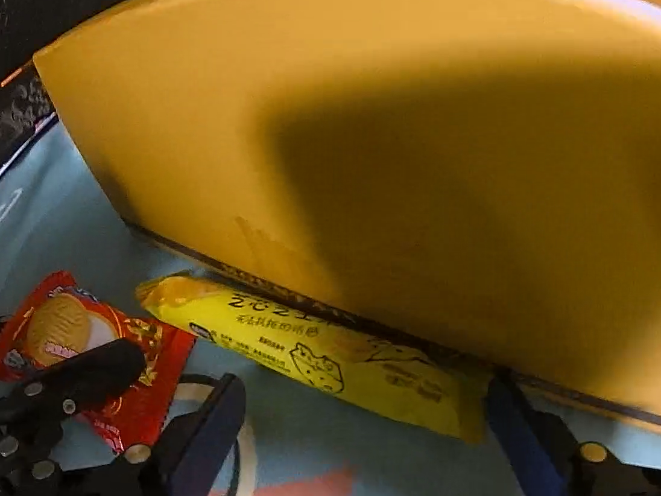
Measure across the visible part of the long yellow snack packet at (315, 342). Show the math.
Real size ≈ 2.2 cm
Endpoints: (302, 382), (324, 320)
Size in pixels = √((324 - 302)² + (382 - 320)²) = 66 px
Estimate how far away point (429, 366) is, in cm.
11.3
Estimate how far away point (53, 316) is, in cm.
11.0
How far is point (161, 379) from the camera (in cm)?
12.7
